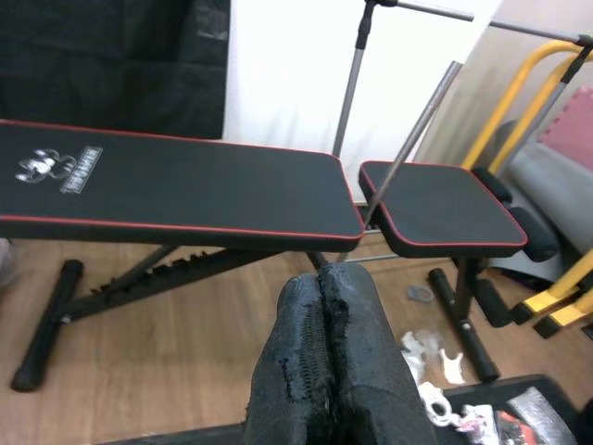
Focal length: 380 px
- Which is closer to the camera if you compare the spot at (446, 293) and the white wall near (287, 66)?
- the white wall near (287, 66)
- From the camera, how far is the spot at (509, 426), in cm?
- approximately 88.2 cm
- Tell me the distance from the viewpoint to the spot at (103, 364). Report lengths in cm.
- approximately 80.0 cm
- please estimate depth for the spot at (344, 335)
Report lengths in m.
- approximately 0.070 m
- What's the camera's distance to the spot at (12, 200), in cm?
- approximately 51.4 cm
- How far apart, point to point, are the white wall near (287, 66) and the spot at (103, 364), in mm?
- approximately 825 mm
